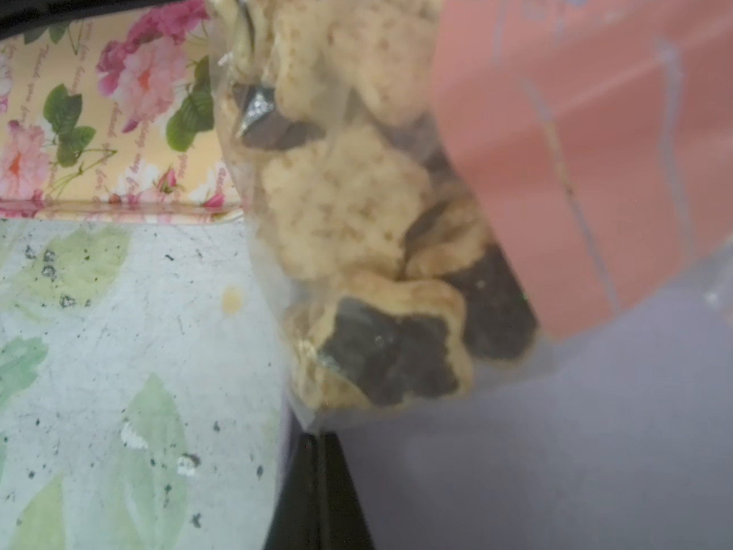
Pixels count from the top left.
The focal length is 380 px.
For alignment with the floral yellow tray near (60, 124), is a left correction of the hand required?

Yes

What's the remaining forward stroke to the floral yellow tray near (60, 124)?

About 9.8cm

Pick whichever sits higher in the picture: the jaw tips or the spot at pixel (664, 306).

The spot at pixel (664, 306)

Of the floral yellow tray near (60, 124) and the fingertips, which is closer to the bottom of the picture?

The fingertips

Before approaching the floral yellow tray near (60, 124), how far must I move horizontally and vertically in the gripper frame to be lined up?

Left 10.9cm, then up 5.4cm

